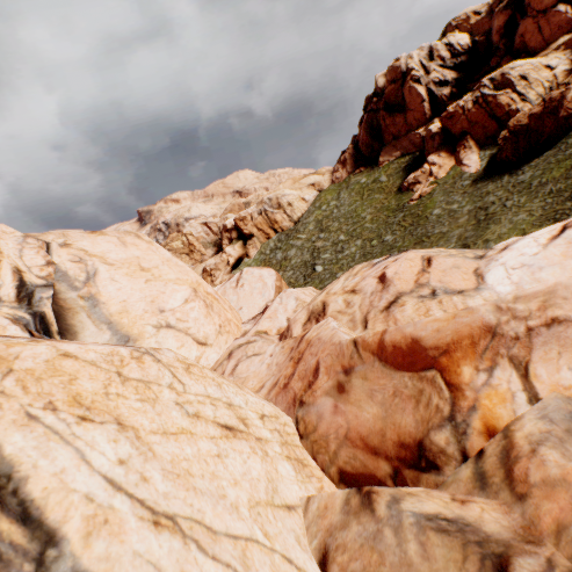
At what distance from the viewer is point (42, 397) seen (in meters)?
5.09

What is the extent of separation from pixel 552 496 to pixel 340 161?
57.9 m

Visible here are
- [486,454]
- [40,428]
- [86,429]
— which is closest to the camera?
[40,428]

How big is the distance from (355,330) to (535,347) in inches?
207

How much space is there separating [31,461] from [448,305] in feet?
32.8

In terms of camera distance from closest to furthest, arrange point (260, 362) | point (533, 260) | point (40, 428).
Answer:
point (40, 428), point (533, 260), point (260, 362)

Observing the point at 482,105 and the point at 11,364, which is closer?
the point at 11,364

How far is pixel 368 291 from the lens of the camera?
476 inches

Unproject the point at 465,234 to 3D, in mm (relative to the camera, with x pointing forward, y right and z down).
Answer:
(29543, 13664, -3923)

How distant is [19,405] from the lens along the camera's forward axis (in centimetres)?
467

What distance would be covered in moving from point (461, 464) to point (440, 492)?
89cm

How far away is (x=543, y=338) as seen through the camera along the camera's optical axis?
6839 millimetres

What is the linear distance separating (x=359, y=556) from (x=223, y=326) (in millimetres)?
12319

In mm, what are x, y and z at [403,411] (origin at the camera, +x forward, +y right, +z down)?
(7151, 2190, 2359)

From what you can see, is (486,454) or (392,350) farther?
(392,350)

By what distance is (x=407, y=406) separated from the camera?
23.3ft

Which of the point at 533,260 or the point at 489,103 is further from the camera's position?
the point at 489,103

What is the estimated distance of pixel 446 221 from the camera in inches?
1321

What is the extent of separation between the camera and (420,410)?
695 cm

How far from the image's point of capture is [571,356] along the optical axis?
6.81 metres

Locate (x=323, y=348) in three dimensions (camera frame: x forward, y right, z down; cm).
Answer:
(983, 95, 164)

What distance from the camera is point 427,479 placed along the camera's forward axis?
6523 mm

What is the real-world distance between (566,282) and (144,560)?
7664mm
